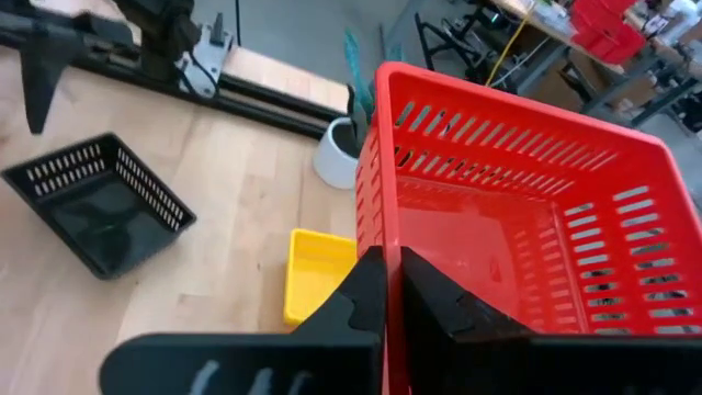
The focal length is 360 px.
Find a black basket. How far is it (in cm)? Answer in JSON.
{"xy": [115, 214], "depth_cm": 41.9}
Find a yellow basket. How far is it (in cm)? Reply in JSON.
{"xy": [323, 252], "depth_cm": 48.1}
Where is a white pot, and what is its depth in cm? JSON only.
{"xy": [335, 164], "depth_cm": 55.7}
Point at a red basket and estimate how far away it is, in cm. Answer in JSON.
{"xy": [528, 192], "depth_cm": 20.8}
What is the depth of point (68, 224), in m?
0.391
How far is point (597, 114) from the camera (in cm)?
298.6
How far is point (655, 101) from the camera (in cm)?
284.2
